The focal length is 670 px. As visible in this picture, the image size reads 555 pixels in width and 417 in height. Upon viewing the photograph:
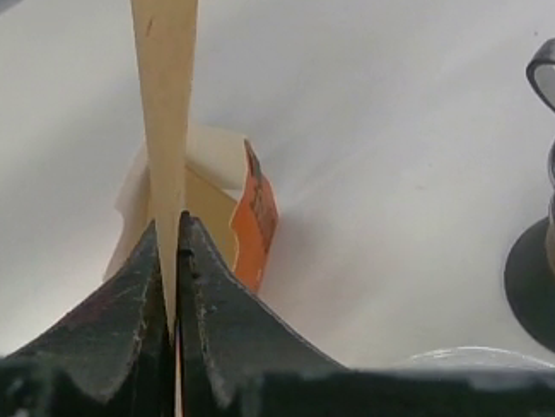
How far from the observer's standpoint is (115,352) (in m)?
0.077

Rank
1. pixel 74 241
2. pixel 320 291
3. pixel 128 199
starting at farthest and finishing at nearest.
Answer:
pixel 74 241
pixel 320 291
pixel 128 199

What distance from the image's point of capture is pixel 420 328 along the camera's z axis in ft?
1.446

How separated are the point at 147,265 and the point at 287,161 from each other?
38.8 centimetres

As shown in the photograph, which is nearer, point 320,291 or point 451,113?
point 320,291

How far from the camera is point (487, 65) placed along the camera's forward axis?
504 millimetres

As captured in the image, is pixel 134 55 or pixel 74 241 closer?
pixel 74 241

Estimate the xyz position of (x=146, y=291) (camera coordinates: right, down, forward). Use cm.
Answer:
(-2.0, 1.2, 9.9)

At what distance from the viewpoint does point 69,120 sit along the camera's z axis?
0.532 meters

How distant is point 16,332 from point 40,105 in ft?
0.625

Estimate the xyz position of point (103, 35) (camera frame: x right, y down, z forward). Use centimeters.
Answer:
(-15.2, -15.1, 56.1)

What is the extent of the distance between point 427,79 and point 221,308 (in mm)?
442

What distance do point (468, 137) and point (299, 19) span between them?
0.539 feet

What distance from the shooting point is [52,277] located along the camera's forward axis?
48.2cm

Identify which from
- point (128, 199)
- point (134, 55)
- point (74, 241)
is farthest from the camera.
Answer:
point (134, 55)

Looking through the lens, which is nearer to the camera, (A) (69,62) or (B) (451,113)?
(B) (451,113)

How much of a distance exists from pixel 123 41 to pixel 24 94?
9.7 cm

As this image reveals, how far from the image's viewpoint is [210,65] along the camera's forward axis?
1.755ft

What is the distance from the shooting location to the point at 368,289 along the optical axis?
45.3cm

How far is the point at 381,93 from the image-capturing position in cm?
50.7

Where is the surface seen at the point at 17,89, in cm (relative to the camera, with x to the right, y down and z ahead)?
(-22.4, -10.2, 55.0)

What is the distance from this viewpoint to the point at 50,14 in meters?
0.577

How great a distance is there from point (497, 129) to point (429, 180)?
6.1 cm
